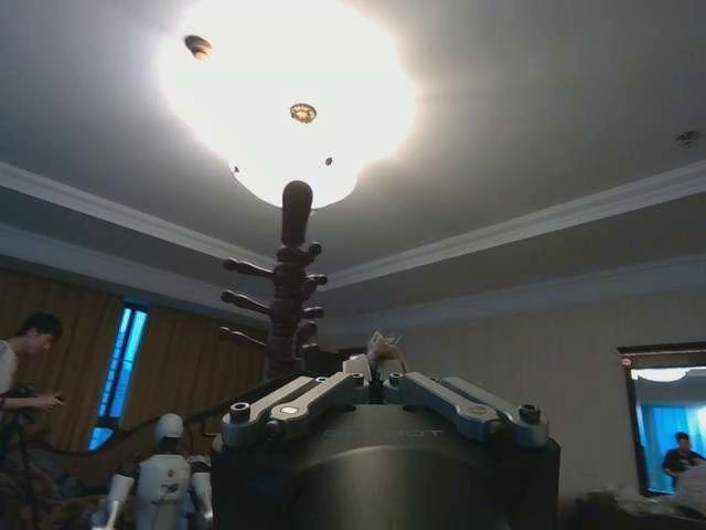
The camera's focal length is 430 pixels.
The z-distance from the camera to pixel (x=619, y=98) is 1.86 meters.
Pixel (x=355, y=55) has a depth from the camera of 1.75 meters.
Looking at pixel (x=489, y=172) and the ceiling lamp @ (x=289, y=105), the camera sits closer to the ceiling lamp @ (x=289, y=105).
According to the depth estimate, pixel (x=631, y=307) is 3.19 meters from the camera.
